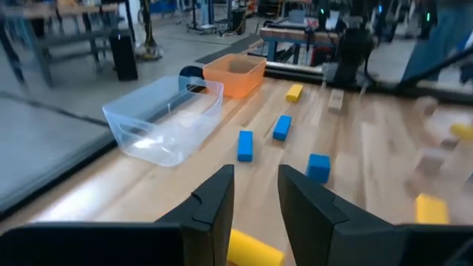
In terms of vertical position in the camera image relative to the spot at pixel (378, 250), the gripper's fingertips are further up.
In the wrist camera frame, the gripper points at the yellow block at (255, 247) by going down.
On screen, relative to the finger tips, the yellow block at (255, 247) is lower.
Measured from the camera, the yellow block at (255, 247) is 239 mm away.
